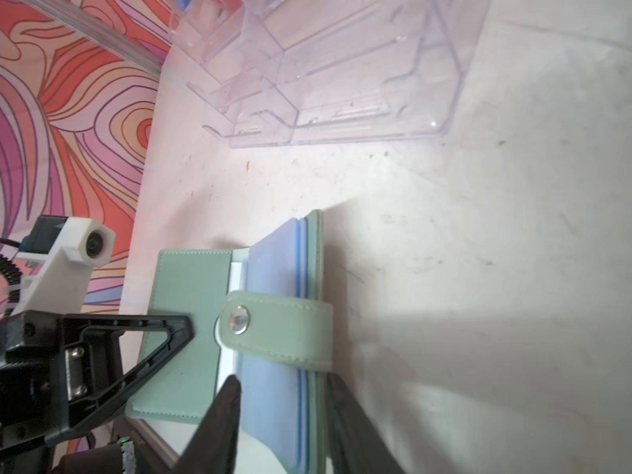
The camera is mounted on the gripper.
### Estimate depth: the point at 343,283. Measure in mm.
128 millimetres

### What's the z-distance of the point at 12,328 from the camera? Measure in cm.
12.3 centimetres

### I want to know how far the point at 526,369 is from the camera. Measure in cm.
8.2 centimetres

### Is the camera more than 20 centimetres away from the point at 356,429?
No

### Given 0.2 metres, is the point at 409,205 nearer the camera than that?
Yes

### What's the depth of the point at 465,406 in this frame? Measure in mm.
89 millimetres

